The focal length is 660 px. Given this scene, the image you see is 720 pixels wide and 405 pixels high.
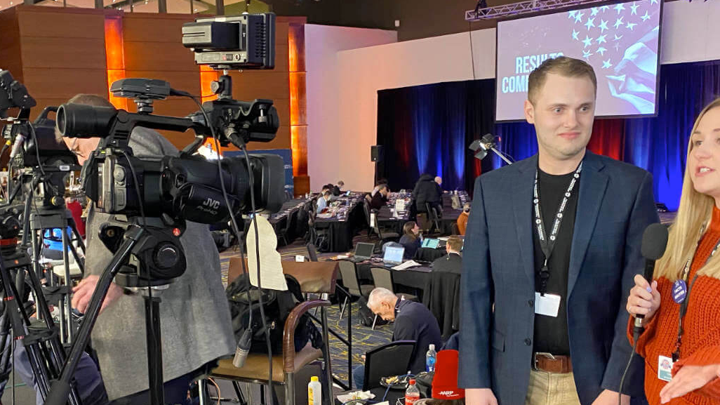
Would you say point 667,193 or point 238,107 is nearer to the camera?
point 238,107

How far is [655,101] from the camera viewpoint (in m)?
11.9

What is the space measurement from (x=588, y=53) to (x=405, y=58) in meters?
4.87

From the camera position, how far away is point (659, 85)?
12572 millimetres

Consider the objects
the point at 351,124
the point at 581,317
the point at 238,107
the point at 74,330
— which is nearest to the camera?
the point at 238,107

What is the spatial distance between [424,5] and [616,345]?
16372mm

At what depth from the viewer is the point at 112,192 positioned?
4.48ft

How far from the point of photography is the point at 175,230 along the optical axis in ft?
4.85

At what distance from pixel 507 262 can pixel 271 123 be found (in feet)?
2.64

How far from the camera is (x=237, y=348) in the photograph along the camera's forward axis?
1.96m

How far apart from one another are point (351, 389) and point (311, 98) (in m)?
13.1

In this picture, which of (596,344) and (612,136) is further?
(612,136)

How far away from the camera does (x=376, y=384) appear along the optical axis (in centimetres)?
406

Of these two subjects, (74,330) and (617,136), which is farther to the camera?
(617,136)

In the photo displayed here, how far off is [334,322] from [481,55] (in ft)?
32.3

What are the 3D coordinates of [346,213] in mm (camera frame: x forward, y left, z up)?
(11917, 267, -196)

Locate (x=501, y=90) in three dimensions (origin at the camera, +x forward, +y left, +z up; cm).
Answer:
(1399, -283, 227)

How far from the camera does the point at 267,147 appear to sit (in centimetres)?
1498

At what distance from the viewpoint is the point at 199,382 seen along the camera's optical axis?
8.77 ft

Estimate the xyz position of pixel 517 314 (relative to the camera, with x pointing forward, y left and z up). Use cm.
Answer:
(189, -44, -32)

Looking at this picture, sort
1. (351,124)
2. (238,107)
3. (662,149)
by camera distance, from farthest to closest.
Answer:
(351,124), (662,149), (238,107)

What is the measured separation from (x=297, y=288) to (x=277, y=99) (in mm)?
12376

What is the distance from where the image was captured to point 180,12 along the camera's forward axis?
16850 millimetres
